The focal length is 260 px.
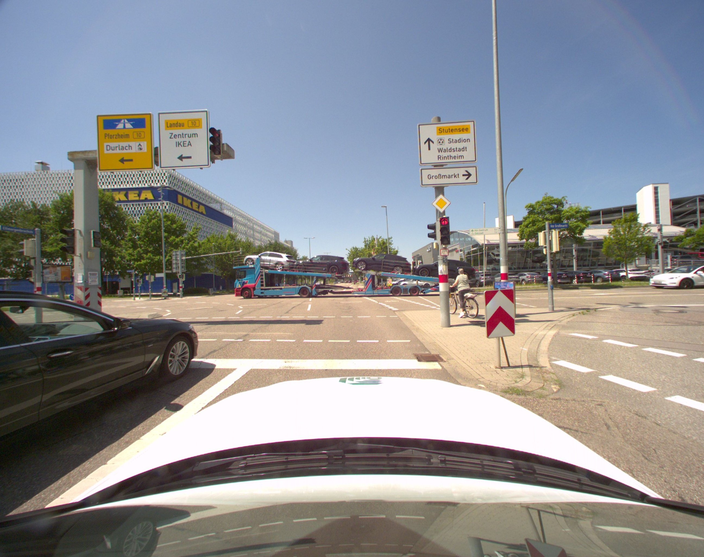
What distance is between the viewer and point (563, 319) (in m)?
8.63

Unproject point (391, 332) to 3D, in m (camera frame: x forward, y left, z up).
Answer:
(7.26, -0.96, -1.50)

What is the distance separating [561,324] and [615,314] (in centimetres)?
299

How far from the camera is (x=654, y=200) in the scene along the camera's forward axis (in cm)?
7664

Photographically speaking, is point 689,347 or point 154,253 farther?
point 154,253

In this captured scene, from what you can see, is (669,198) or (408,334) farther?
(669,198)

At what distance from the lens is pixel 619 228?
26305 mm

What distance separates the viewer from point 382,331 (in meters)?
7.50

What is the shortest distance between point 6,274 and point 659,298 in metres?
90.9

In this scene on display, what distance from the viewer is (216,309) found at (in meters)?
14.6

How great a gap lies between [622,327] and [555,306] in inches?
186

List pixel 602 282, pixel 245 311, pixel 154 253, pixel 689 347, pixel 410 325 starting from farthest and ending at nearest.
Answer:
1. pixel 154 253
2. pixel 602 282
3. pixel 245 311
4. pixel 410 325
5. pixel 689 347

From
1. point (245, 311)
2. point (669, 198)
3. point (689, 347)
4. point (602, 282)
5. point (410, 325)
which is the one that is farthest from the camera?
point (669, 198)

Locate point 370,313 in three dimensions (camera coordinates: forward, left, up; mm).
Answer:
(11171, -596, -1517)

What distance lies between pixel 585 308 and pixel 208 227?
283ft

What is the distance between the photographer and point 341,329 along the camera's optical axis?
25.6 feet

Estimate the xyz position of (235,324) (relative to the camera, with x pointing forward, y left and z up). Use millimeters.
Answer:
(8751, 4019, -1556)

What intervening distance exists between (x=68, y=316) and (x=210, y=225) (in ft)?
283

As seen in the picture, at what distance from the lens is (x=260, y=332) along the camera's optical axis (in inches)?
295

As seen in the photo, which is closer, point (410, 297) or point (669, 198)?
point (410, 297)

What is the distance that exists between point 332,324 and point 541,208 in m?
22.1

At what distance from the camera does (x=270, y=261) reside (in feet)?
75.4

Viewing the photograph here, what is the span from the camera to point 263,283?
2274cm
